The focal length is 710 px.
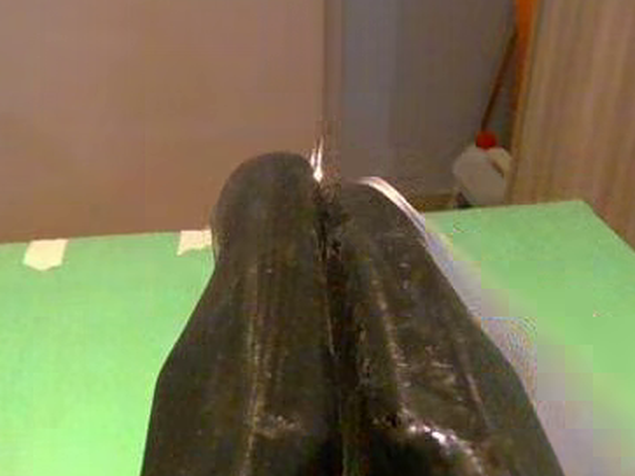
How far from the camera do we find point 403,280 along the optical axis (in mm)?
69

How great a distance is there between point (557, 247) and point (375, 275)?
57.1 centimetres

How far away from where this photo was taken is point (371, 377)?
6.3 centimetres

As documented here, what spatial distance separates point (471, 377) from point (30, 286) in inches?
21.80

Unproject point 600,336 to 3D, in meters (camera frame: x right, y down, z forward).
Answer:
(0.195, 0.067, 0.515)

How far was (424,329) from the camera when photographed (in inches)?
2.53

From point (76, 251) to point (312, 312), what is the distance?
576mm

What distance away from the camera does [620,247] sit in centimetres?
60.7

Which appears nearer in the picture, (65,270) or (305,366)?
(305,366)

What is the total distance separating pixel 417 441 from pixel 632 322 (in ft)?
1.697

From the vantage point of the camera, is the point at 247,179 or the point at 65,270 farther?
the point at 65,270

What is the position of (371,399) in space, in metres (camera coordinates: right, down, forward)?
(0.004, 0.014, 0.062)

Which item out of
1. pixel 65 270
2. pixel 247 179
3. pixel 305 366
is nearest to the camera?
pixel 305 366

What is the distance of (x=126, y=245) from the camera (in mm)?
608

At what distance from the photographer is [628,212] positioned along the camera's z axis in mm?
826

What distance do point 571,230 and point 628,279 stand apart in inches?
2.81

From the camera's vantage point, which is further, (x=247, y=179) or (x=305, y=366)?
(x=247, y=179)

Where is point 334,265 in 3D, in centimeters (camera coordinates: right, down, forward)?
(0.2, 0.3, 7.6)

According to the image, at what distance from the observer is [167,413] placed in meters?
0.062

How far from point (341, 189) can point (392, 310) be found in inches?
1.10

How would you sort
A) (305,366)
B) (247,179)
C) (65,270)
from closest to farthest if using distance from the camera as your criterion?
(305,366) → (247,179) → (65,270)

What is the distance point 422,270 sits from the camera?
71 millimetres

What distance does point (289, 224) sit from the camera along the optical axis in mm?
76
